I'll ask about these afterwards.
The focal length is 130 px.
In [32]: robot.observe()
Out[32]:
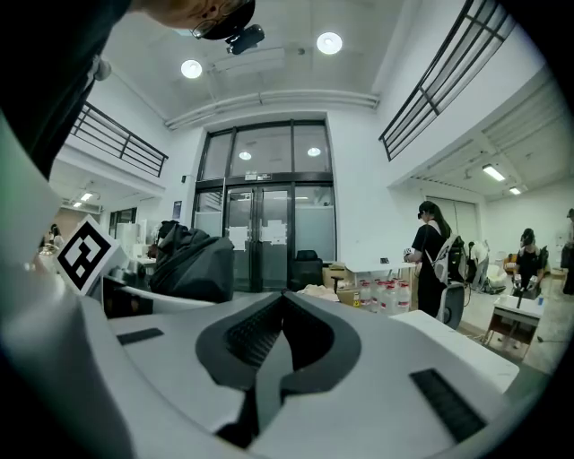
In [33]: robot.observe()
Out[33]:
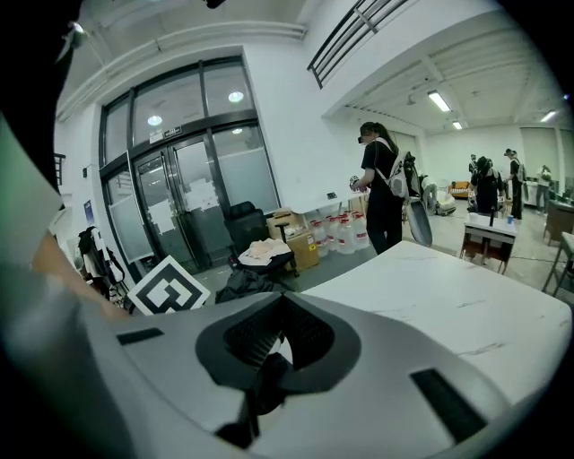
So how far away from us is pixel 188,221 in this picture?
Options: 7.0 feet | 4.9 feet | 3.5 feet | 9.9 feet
7.0 feet

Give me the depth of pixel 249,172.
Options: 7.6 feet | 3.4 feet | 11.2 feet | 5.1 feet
7.6 feet

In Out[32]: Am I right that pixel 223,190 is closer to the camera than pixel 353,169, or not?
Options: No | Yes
No

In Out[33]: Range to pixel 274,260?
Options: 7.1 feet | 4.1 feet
4.1 feet

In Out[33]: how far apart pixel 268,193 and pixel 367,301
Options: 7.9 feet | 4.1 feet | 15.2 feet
7.9 feet

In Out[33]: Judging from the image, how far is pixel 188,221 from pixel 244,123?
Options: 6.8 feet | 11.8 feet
6.8 feet

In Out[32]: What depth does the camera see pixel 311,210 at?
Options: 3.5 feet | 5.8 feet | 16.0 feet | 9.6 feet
9.6 feet

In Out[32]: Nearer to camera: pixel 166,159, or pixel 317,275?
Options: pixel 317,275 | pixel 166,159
pixel 317,275

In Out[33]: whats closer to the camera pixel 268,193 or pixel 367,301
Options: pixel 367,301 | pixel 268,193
pixel 367,301

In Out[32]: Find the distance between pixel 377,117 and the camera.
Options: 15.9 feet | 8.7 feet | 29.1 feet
8.7 feet

